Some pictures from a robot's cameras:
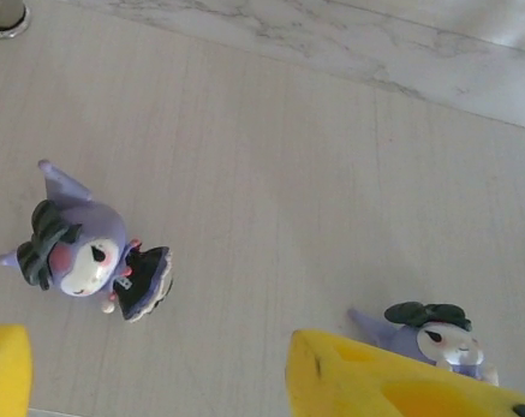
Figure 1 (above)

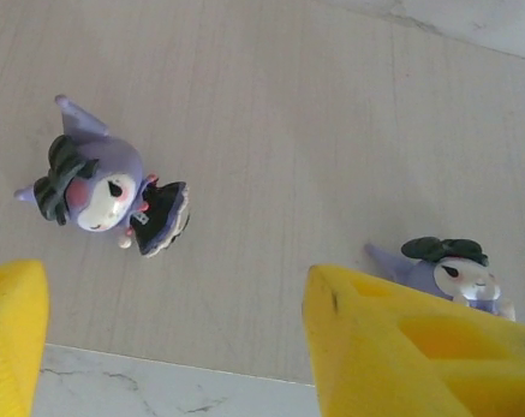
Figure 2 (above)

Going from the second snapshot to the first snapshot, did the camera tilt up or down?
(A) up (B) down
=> A
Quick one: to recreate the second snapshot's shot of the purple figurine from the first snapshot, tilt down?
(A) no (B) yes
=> B
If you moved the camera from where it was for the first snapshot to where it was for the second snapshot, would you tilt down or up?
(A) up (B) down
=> B
